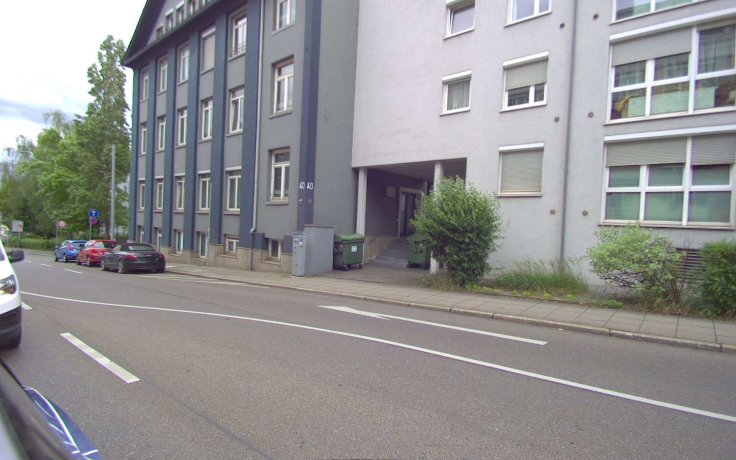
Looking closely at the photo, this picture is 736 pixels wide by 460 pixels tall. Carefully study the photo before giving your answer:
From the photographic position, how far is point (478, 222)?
10388 mm

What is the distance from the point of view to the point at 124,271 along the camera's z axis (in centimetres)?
1670

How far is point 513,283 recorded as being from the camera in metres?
10.4

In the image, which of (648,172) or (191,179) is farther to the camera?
(191,179)

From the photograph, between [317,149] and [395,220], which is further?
[395,220]

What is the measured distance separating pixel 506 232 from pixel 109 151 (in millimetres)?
37265

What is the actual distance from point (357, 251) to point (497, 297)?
7037 mm

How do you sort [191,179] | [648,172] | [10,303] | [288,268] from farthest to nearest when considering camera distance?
[191,179] → [288,268] → [648,172] → [10,303]

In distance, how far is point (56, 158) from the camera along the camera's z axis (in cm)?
4206

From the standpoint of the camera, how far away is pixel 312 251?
577 inches

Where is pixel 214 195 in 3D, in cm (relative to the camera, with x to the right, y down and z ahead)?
(-757, -166, 1965)

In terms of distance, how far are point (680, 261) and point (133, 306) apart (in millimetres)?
11832

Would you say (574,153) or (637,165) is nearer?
(637,165)

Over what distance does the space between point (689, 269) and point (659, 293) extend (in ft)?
2.66

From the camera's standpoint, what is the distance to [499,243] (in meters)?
12.5

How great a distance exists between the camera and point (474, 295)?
32.7ft

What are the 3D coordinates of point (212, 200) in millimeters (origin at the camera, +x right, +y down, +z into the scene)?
(-7733, -1416, 19715)

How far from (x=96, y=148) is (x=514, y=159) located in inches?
1527

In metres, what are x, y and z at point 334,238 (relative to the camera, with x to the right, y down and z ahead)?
(-1.11, 0.39, 15.40)

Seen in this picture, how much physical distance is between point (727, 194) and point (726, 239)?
2.72 m

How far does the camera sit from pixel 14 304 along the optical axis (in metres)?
4.80

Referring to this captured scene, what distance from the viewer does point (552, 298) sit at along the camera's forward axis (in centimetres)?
914

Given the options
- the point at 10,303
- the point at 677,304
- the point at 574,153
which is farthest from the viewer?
the point at 574,153
